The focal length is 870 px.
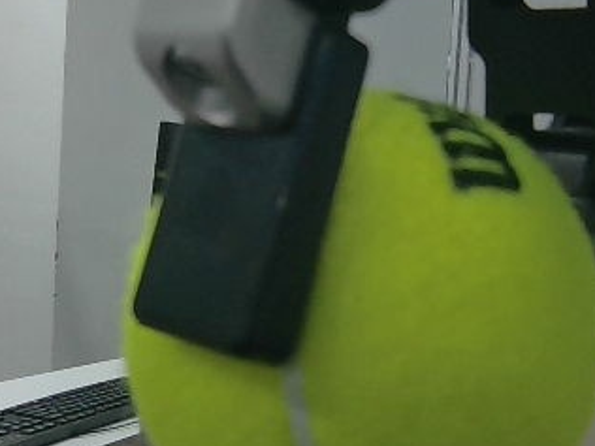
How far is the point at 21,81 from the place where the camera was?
2396 mm

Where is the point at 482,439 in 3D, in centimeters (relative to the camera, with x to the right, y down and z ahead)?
(2.2, 2.6, 10.4)

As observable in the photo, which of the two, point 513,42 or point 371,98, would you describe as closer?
point 371,98

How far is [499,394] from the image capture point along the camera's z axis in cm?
10.3

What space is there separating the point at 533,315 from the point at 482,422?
0.047 ft

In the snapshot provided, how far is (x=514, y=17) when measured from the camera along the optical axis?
166mm

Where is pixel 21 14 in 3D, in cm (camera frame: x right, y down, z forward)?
(-74.1, -56.1, 239.0)

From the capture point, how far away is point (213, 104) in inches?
3.90

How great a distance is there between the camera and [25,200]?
240.1cm

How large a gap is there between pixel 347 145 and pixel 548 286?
0.031m

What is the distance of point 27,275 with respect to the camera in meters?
2.404

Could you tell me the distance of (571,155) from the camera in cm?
16.9

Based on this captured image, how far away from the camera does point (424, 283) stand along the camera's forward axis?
10.1cm

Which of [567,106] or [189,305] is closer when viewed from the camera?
[189,305]

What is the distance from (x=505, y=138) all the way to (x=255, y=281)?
4.1cm

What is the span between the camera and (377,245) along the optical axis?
101 mm

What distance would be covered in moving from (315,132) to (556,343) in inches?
1.57

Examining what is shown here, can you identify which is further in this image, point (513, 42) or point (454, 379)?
point (513, 42)

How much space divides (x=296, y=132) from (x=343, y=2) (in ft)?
0.051

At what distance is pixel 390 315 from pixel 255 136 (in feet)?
0.084

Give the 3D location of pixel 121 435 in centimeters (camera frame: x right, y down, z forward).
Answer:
(-25.8, 31.2, 128.0)
